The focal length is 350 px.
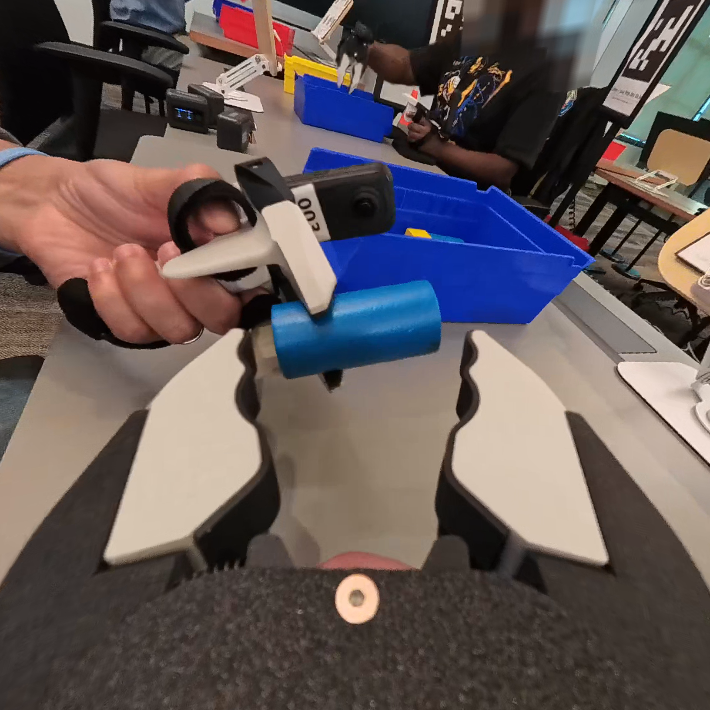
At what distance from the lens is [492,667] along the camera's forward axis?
43mm

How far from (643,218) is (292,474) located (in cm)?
282.6

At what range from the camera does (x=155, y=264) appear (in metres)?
0.184

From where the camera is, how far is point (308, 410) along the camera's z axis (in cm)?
26.6

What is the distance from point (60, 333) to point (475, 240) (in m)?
0.521

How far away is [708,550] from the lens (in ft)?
0.869

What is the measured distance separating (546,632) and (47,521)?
8.2 centimetres

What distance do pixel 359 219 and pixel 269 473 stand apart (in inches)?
8.26

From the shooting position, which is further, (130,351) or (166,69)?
(166,69)

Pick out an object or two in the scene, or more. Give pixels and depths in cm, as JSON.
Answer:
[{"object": "blue cylinder", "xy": [355, 327], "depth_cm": 12.7}]

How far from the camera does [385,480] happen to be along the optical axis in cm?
24.1

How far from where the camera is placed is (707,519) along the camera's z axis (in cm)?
28.8

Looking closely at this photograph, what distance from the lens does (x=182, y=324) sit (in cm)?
18.4

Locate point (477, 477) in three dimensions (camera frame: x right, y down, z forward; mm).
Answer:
(25, 25, 71)

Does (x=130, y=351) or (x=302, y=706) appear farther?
(x=130, y=351)

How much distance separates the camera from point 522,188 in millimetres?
1483

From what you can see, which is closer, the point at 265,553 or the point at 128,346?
the point at 265,553

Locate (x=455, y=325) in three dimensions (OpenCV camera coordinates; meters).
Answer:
(0.118, -0.036, 0.408)
